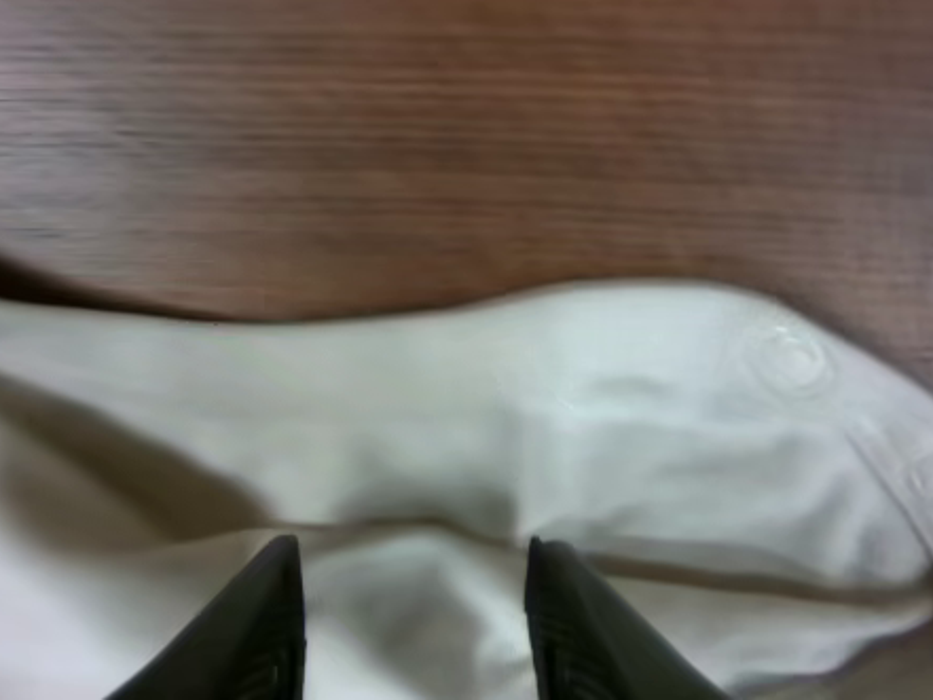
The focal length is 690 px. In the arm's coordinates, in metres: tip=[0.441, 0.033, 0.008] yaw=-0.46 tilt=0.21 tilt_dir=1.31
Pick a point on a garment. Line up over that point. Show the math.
Garment: at (41, 464)
Going straight down, the gripper lands at: (435, 514)
Offset right in the picture ≈ -0.064 m
Offset up in the picture ≈ 0.006 m
Picture right, in the arm's axes = (cos(yaw), sin(yaw)) = (cos(-0.46), sin(-0.46)) = (0.896, -0.444)
Picture up, in the arm's axes = (-sin(yaw), cos(yaw)) = (0.444, 0.896)
Move = offset right × picture right + offset up × picture up = -0.064 × (0.896, -0.444) + 0.006 × (0.444, 0.896) = (-0.055, 0.034) m
Goal = tip + move = (0.441, 0.033) + (-0.055, 0.034) = (0.386, 0.067) m
Distance to move = √((-0.055)² + 0.034²) = 0.065 m
Lined up already (within 0.02 m)? 0.065 ≥ 0.02, so no
